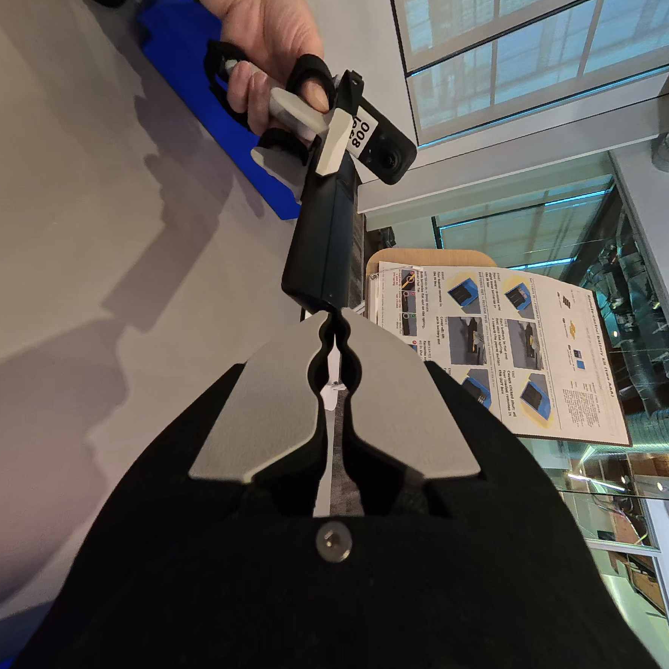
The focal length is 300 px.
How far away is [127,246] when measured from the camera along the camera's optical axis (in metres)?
0.28

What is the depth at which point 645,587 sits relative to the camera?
9.164 ft

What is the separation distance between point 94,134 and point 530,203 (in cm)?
477.4

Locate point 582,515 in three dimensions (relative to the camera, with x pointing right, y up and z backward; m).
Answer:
(2.693, -1.945, -3.270)

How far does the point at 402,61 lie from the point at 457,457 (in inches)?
130.67

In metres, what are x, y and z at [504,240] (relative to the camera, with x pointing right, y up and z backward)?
(2.620, 1.440, -4.576)

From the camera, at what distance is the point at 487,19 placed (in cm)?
220.5

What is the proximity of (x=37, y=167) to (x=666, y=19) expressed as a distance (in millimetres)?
3925

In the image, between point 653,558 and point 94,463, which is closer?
point 94,463

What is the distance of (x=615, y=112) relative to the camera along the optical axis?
8.681 feet

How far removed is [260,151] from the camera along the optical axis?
0.24 meters

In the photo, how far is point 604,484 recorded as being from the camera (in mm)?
3622

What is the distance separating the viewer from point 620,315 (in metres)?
3.56

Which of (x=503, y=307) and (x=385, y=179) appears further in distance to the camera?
(x=503, y=307)

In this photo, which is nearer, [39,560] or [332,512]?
[39,560]

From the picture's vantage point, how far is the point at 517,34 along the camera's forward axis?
227.2 cm

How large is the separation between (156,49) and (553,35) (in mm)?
3385
